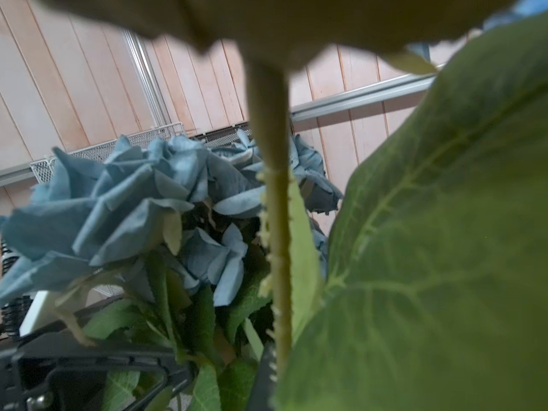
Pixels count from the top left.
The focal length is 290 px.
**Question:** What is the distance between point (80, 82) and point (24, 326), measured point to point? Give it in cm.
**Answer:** 73.6 centimetres.

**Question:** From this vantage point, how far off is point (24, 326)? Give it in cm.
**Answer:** 18.3 centimetres.

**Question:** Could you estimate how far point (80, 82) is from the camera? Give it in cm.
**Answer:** 72.8 centimetres.

